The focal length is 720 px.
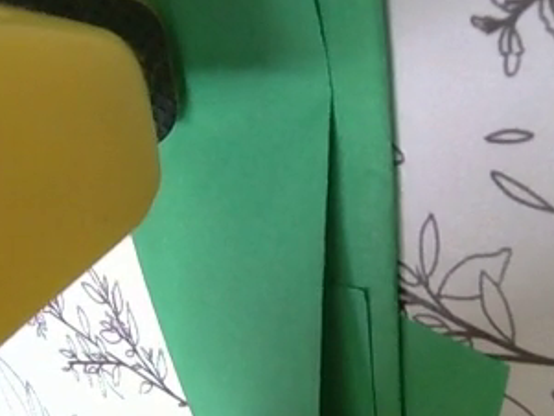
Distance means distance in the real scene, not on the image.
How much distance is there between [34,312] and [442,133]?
1.44 inches

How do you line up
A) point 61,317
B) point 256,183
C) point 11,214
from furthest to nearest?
point 61,317, point 256,183, point 11,214

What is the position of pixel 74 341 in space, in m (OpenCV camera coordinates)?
(-0.035, 0.023, 0.123)

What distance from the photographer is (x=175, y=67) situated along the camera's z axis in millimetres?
83

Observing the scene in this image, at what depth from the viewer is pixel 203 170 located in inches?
3.31

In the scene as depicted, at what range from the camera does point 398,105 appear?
0.065 m

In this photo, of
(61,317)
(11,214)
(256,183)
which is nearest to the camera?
(11,214)

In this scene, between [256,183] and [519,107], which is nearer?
[519,107]

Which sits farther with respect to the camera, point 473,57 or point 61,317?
point 61,317

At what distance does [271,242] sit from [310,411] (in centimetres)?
2.0

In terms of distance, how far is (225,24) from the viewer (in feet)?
0.249

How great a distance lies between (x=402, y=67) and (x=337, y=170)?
1.2cm

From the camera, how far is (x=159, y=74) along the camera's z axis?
0.082 metres

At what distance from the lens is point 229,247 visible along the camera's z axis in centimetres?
8.4

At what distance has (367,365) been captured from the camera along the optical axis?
7.3cm

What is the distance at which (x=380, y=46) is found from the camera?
64 millimetres

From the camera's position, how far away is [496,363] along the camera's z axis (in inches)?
2.49

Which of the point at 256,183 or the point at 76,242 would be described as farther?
the point at 256,183

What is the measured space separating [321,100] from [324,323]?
0.92 inches

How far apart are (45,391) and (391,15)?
0.107m

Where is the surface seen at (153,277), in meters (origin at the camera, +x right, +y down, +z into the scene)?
(-0.017, 0.009, 0.097)

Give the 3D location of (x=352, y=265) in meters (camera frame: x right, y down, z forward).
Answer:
(0.007, 0.006, 0.072)
